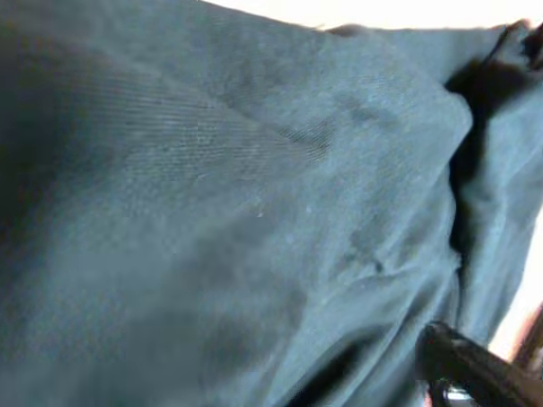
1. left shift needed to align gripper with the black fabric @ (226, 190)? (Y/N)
Y
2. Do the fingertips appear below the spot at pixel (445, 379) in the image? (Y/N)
N
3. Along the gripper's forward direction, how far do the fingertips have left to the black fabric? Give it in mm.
14 millimetres
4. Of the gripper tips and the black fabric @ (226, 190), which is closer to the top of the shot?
The black fabric @ (226, 190)
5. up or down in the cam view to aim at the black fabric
Up
